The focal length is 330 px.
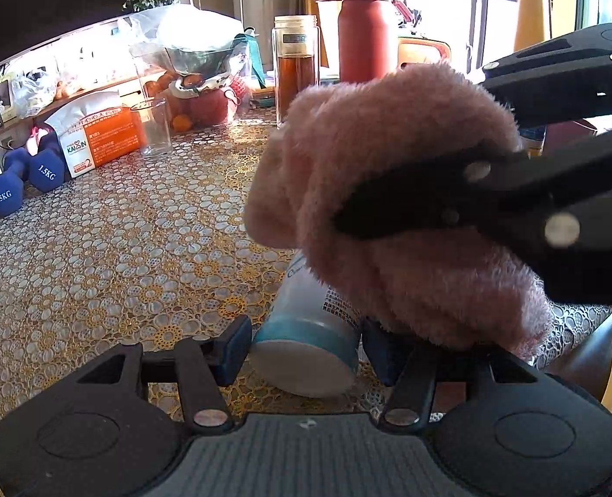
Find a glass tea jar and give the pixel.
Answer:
[295, 69]

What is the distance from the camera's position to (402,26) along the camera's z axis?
20.83 inches

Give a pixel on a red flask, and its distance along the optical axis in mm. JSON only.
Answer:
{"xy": [364, 36], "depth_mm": 422}

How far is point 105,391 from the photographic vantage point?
60 mm

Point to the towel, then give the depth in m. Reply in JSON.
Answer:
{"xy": [404, 117], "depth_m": 0.077}

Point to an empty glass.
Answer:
(153, 128)

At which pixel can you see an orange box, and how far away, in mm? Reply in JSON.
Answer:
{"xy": [96, 136], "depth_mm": 383}

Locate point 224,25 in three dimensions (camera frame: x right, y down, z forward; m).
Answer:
(-0.134, -0.368, 0.435)

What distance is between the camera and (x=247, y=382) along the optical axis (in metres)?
0.173

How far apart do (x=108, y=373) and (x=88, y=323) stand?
16.7 centimetres

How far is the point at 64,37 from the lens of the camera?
1.074m

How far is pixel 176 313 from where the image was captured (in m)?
0.210

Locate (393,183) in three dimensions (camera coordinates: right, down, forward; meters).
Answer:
(0.024, -0.018, 0.086)

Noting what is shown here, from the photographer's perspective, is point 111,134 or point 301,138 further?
point 111,134

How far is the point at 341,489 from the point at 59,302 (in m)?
0.272

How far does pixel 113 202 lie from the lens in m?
0.329

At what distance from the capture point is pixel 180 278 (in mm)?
236

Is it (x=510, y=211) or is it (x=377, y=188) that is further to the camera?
(x=377, y=188)

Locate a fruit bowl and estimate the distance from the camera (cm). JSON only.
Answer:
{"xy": [197, 67], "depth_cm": 43.8}

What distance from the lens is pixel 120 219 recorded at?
302 mm

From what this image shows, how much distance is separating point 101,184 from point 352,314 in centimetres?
39.1

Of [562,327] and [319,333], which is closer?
[319,333]

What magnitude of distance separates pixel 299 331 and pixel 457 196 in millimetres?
77
